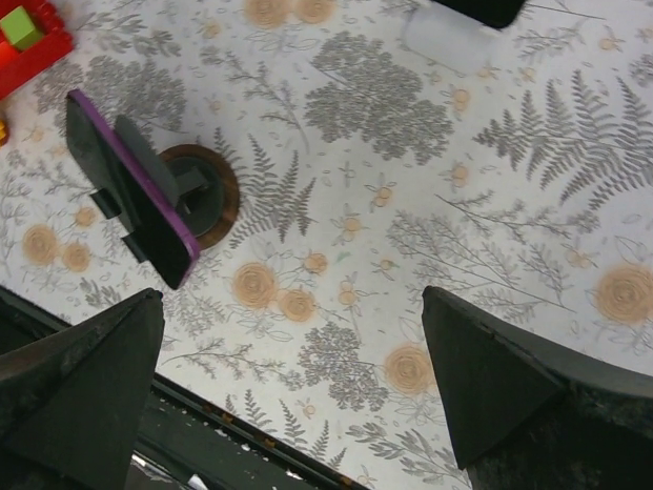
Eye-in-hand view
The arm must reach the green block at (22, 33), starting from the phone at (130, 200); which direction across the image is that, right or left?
Left.

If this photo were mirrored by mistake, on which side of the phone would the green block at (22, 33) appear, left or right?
Right.

